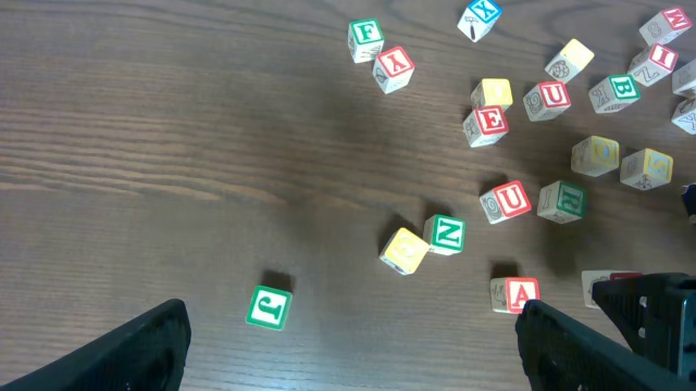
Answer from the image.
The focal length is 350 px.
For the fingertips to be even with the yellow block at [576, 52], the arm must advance 34.5 centimetres.
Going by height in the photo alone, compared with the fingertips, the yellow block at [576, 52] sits higher.
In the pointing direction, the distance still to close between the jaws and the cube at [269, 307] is 14.5 centimetres.
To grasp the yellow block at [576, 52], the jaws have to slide right.
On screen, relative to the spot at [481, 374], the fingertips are higher.
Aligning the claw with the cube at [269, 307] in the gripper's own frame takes 6.6 centimetres left and 13.4 centimetres down.
